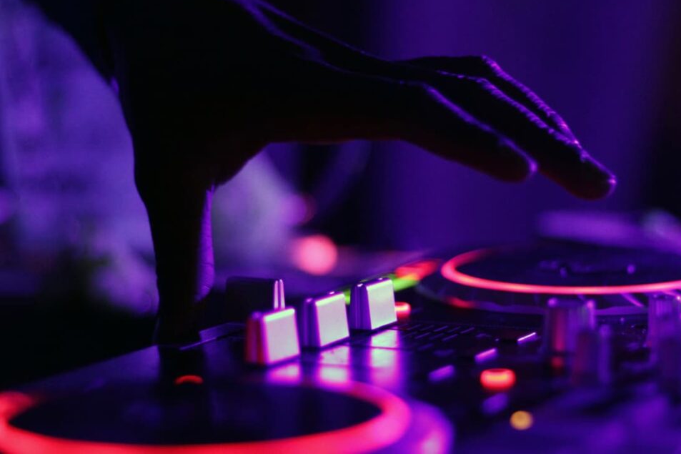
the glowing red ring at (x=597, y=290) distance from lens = 56.1 cm
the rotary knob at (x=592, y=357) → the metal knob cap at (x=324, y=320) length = 11.1 cm
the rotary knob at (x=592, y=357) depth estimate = 43.9 cm
